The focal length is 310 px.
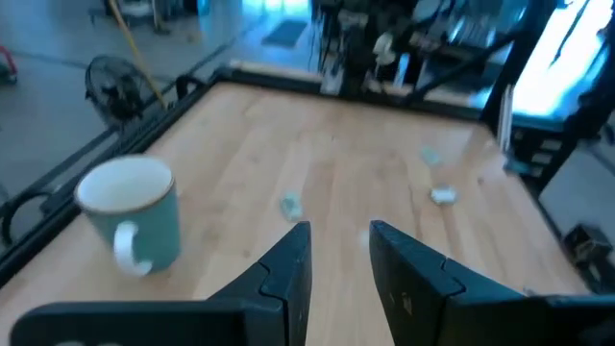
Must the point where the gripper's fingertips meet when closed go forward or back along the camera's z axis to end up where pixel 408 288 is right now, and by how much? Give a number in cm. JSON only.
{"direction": "back", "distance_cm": 3.5}

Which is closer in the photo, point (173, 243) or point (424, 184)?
point (173, 243)

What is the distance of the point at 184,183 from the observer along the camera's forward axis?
51.3 centimetres

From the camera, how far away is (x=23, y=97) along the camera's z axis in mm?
2333

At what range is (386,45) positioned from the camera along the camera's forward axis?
1.491ft

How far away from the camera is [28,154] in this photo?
1834 millimetres

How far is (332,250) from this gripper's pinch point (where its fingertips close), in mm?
336

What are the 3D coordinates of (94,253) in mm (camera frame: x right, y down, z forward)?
(-274, 98, 392)

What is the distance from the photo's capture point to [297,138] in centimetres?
65.8

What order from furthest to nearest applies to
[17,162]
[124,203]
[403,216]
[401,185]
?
[17,162] → [401,185] → [403,216] → [124,203]

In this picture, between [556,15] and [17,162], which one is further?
[17,162]

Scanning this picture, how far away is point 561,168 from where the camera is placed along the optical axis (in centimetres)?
232.3

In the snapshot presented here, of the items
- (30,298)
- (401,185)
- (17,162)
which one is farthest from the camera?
(17,162)

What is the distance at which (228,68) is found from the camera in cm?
88.2

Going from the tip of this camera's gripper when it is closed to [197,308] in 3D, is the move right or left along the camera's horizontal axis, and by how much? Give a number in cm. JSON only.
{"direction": "left", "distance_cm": 2.3}

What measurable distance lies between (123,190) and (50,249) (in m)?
0.174

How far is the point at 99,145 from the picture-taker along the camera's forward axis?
1974mm

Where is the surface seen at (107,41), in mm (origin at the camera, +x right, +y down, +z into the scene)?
(-2245, -1488, 3405)

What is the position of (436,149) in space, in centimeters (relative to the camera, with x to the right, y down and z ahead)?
(27.9, -5.9, 68.3)

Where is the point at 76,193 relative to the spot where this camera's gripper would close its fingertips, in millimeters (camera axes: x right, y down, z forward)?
(-245, -2, 199)

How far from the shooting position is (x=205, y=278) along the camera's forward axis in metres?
0.380

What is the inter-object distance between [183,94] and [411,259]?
81.2cm

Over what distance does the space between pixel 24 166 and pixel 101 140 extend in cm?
40.6

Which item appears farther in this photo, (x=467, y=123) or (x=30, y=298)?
(x=467, y=123)

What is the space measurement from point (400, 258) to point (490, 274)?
43.3 centimetres

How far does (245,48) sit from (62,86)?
189.0 centimetres

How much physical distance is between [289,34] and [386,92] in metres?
3.937
